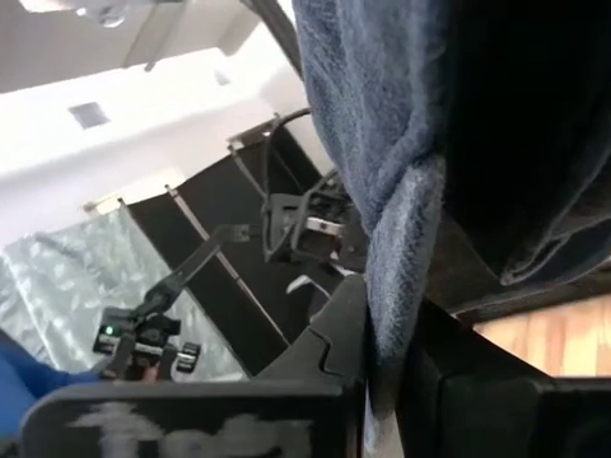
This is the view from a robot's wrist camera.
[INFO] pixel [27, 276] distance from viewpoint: 2.10 metres.
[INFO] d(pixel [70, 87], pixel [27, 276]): 2.03 metres.
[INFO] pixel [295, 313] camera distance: 3.42 metres.
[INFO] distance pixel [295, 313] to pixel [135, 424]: 3.45 metres.
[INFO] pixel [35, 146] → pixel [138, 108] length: 0.81 metres.
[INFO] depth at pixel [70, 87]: 3.49 metres.
